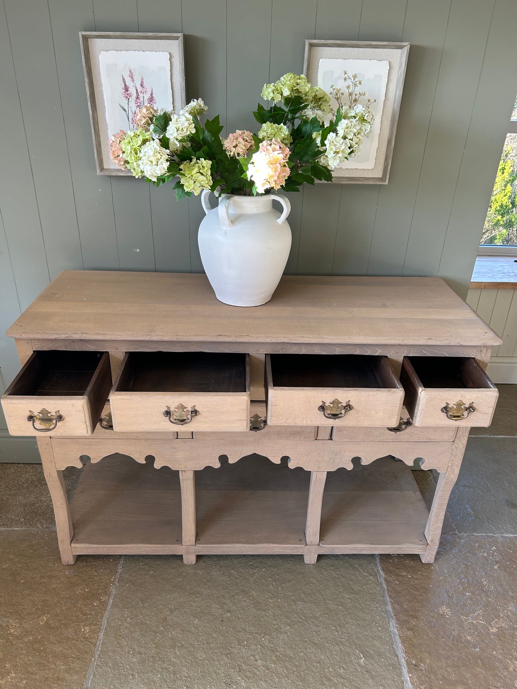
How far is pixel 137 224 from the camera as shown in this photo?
1757 millimetres

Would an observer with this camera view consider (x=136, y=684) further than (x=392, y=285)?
No

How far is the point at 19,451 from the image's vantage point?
209cm

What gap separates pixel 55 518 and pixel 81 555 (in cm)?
16

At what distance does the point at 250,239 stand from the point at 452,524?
132cm

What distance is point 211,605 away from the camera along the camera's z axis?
1.53m

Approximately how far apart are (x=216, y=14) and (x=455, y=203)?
101 cm

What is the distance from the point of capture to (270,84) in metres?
1.38

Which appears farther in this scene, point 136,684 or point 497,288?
point 497,288

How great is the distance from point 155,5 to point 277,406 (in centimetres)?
126

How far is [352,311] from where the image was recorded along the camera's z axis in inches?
58.7

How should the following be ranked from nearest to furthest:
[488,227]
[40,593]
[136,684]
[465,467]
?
[136,684]
[40,593]
[465,467]
[488,227]

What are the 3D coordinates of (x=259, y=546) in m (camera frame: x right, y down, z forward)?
(0.00, 0.66, 1.62)

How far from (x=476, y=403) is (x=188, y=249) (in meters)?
1.09

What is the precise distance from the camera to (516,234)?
2756mm

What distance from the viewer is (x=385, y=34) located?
1.53 metres

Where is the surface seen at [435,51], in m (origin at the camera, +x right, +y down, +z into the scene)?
(0.56, -0.93, 1.55)

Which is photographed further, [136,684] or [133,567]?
[133,567]

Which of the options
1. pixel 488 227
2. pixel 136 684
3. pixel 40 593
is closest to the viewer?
pixel 136 684

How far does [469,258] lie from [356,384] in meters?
0.74

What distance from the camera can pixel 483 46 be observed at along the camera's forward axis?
155cm

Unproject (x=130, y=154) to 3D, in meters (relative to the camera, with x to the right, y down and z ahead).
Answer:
(-0.33, -0.49, 1.27)

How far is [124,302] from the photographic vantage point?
4.95ft
